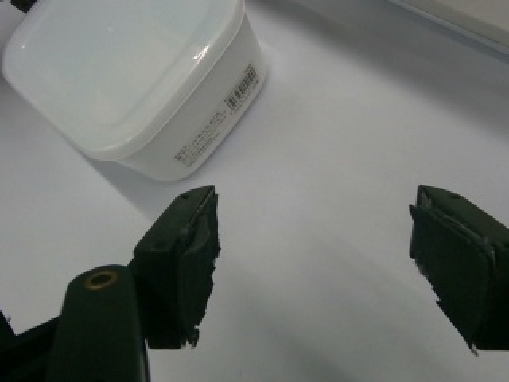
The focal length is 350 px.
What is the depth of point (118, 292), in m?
0.06
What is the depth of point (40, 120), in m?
0.26
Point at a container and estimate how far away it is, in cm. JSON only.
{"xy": [132, 78], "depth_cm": 16.6}
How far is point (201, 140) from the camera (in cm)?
19.3
